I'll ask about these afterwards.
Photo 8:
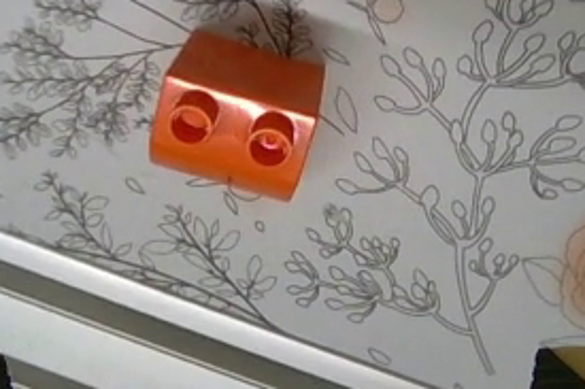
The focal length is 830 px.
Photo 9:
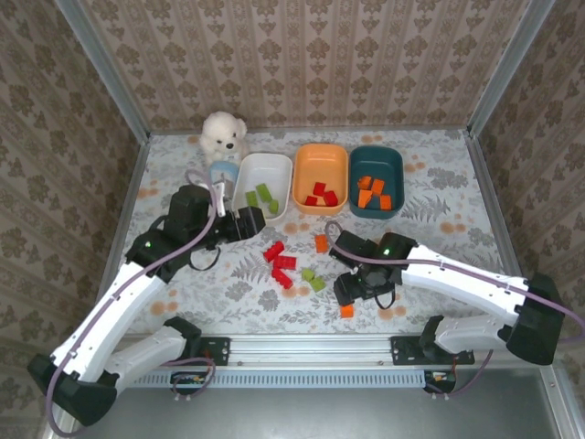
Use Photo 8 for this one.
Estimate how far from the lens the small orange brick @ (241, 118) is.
163 mm.
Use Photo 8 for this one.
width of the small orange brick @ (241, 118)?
Just about 31 mm.
